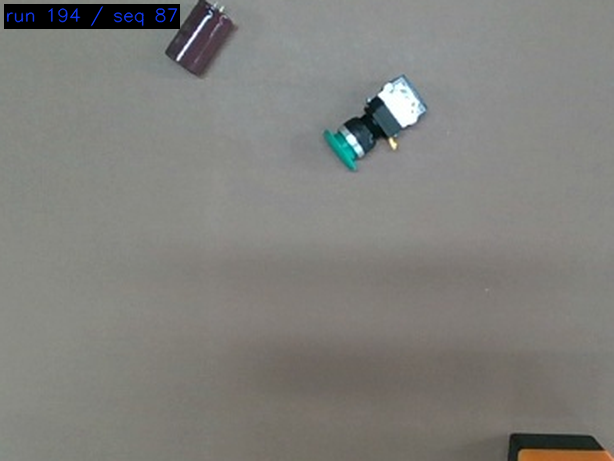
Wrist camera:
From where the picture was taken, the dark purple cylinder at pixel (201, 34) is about 49.6 cm away.
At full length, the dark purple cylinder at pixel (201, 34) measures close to 5.3 cm.
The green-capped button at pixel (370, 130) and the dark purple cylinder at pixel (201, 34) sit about 14.8 cm from each other.
